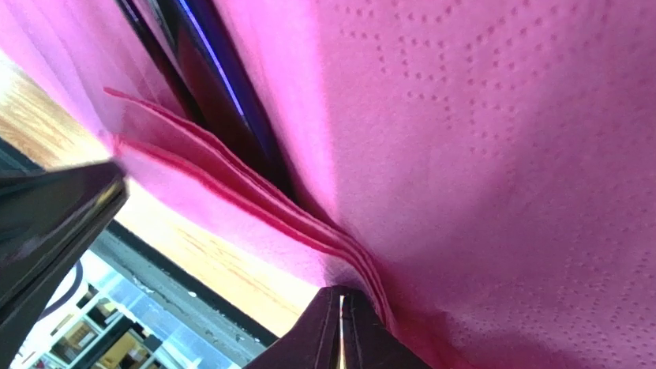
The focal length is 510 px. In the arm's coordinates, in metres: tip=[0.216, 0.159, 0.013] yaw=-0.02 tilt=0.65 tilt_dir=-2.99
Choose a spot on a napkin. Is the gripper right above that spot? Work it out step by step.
Napkin: at (579, 171)
Where the gripper would land: (350, 288)
Offset right in the image ≈ 0.041 m
Offset up in the image ≈ 0.081 m
Image right, in the arm's axes = (cos(yaw), sin(yaw)) = (cos(-0.02), sin(-0.02)) = (1.000, -0.020)
Image up, in the arm's axes = (-sin(yaw), cos(yaw)) = (0.020, 1.000)
Move = offset right × image right + offset up × image up = 0.041 × (1.000, -0.020) + 0.081 × (0.020, 1.000) = (0.043, 0.080) m
Goal = tip + move = (0.216, 0.159) + (0.043, 0.080) = (0.259, 0.239) m
Length of the move = √(0.043² + 0.080²) = 0.091 m
Lined up (within 0.02 m)? 0.091 ≥ 0.02, so no
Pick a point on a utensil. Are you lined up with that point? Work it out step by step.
Utensil: at (212, 71)
Where the gripper would land: (350, 288)
Offset right in the image ≈ -0.031 m
Offset up in the image ≈ 0.065 m
Image right, in the arm's axes = (cos(yaw), sin(yaw)) = (cos(-0.02), sin(-0.02)) = (1.000, -0.020)
Image up, in the arm's axes = (-sin(yaw), cos(yaw)) = (0.020, 1.000)
Move = offset right × image right + offset up × image up = -0.031 × (1.000, -0.020) + 0.065 × (0.020, 1.000) = (-0.030, 0.066) m
Goal = tip + move = (0.216, 0.159) + (-0.030, 0.066) = (0.186, 0.225) m
Length of the move = √((-0.030)² + 0.066²) = 0.072 m
Lined up (within 0.02 m)? 0.072 ≥ 0.02, so no
